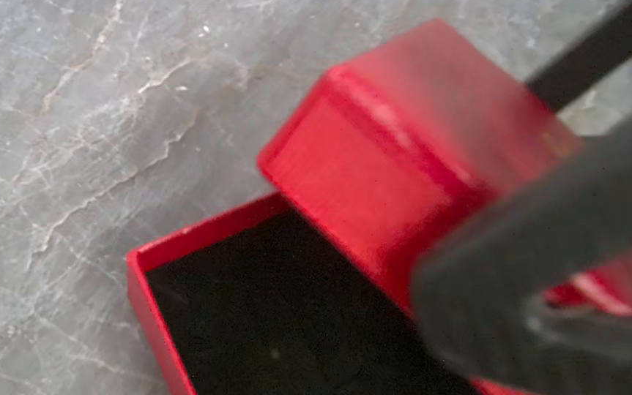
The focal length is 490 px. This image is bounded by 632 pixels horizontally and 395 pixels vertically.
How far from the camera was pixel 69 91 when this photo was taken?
0.16m

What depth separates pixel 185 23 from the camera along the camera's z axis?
18.6cm

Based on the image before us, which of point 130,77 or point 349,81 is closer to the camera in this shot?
point 349,81

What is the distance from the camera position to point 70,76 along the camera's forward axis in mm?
160

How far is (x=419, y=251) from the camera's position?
0.08 m

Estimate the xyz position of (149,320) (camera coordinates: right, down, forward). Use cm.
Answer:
(-4.4, 3.1, 12.2)

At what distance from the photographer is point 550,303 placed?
2.95 inches

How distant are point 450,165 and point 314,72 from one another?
130 millimetres

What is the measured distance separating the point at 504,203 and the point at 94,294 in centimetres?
10.9

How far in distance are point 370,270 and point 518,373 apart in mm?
23

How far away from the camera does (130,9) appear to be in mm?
180

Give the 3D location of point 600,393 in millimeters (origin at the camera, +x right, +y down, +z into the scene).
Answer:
(33, 23, 69)

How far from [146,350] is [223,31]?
116 mm

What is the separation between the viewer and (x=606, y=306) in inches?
2.95

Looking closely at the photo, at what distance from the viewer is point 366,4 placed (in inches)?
8.69

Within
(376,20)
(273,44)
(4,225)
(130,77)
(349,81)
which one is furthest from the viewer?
(376,20)

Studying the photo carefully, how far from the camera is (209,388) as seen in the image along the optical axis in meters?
0.12

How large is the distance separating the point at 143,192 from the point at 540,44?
7.07 inches

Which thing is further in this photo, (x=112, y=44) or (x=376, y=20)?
(x=376, y=20)

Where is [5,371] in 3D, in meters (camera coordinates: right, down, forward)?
(-0.084, 0.044, 0.115)

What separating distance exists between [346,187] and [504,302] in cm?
2.5

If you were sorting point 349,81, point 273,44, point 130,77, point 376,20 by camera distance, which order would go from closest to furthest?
point 349,81 → point 130,77 → point 273,44 → point 376,20

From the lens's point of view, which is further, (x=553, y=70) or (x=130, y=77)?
(x=130, y=77)
